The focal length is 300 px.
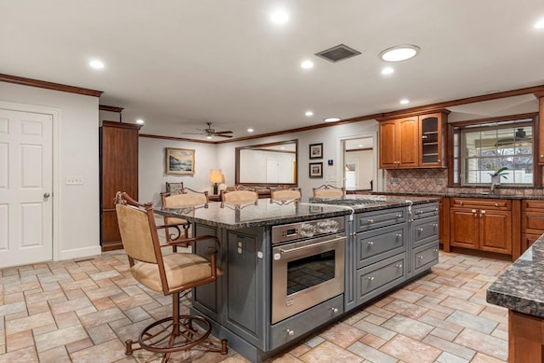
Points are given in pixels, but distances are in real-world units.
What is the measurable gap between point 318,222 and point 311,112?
4.06 meters

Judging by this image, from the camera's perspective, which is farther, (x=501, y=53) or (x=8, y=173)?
(x=8, y=173)

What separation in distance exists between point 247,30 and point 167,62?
1202 millimetres

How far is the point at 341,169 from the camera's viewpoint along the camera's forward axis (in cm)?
653

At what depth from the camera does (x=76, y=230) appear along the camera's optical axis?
424 centimetres

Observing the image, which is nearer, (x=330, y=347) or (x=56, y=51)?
(x=330, y=347)

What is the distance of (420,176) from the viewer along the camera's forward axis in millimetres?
5390

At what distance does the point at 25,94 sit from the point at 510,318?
5.05 metres

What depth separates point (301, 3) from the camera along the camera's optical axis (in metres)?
2.17

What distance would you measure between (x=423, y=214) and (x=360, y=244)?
1234 millimetres

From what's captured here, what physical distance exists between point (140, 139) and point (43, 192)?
16.6 feet

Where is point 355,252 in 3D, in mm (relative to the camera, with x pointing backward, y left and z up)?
(-2324, -651, -550)

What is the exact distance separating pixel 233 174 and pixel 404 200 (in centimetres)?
696

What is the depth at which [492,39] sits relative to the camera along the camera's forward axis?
271cm

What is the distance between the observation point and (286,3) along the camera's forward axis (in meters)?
2.18

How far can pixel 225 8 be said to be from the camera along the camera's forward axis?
88.8 inches

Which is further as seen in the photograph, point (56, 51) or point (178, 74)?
point (178, 74)

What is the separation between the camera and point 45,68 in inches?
136

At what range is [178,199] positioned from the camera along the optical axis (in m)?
3.05

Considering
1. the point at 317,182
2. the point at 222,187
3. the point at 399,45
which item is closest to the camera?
the point at 399,45

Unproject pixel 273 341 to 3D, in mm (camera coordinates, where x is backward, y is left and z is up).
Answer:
(-1759, -11, -936)

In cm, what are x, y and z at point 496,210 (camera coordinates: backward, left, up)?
(-405, -305, -39)

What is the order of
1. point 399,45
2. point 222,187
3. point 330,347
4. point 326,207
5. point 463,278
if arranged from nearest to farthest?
point 330,347 → point 326,207 → point 399,45 → point 463,278 → point 222,187
